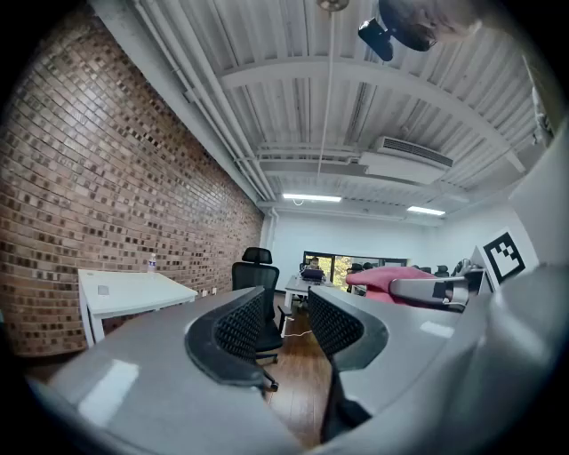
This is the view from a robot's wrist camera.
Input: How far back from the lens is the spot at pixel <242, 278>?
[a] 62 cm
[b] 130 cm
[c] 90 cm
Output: [b]
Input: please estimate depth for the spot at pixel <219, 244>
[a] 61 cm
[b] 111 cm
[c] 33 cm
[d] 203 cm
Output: [d]
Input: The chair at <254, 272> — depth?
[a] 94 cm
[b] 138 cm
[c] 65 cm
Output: [b]
